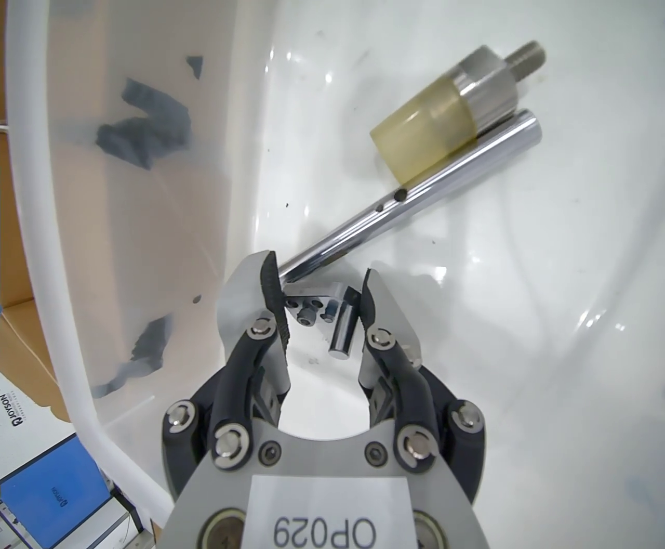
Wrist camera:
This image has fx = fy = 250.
Is the white tray at x=157, y=218 more than 28 cm from where the picture was taken? (yes/no) No
Would the short pin at x=341, y=332 be more than 21 cm from the camera in this shot? (yes/no) No
Relative to the camera, is the chrome rod at x=411, y=198 nearer than point x=223, y=266? (yes/no) Yes
